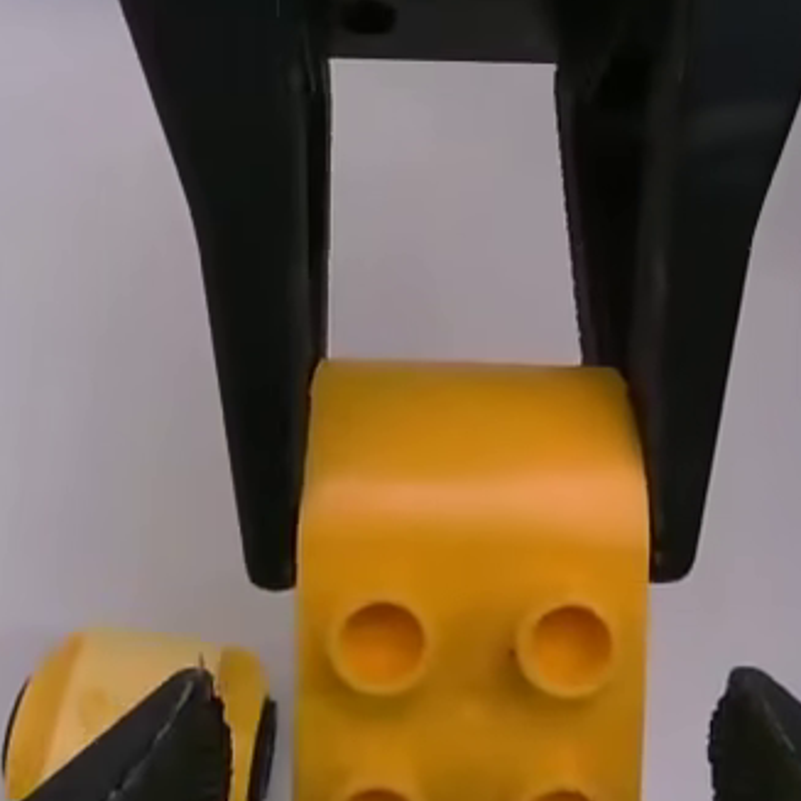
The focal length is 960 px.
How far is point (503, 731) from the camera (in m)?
0.083
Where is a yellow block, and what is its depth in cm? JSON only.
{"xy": [471, 601], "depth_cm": 8.4}
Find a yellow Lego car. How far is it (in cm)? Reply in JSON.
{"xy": [101, 672], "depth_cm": 22.2}
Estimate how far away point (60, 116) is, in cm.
37.1
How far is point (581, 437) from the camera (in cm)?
9.2
